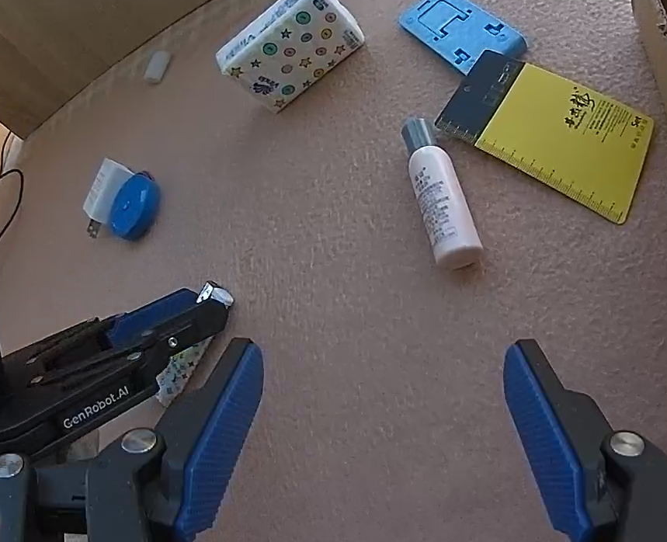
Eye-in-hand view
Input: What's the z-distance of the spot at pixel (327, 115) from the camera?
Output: ~26.5 centimeters
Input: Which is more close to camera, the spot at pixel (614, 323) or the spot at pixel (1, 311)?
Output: The spot at pixel (614, 323)
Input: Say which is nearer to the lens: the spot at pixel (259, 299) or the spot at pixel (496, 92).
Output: The spot at pixel (496, 92)
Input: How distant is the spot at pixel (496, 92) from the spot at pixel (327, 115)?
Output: ~10.2 centimeters
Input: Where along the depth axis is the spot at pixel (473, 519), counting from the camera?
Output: ~17.1 centimeters
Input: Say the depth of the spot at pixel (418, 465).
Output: ~19.0 centimeters
